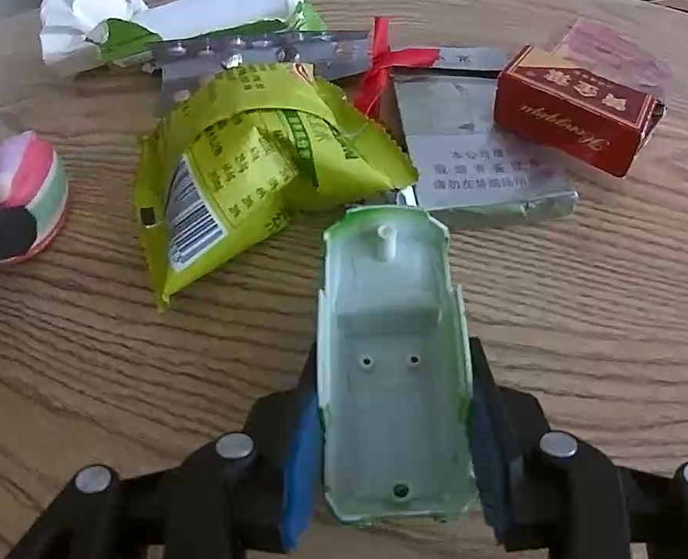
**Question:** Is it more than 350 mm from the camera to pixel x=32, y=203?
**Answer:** Nope

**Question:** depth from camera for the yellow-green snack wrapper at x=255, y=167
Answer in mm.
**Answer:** 132

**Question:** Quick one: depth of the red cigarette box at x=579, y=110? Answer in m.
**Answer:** 0.140

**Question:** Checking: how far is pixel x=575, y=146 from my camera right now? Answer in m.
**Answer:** 0.152

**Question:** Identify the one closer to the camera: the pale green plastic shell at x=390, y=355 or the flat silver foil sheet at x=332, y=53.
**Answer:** pale green plastic shell

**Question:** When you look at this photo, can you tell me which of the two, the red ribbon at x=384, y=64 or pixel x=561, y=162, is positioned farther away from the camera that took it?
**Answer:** red ribbon at x=384, y=64

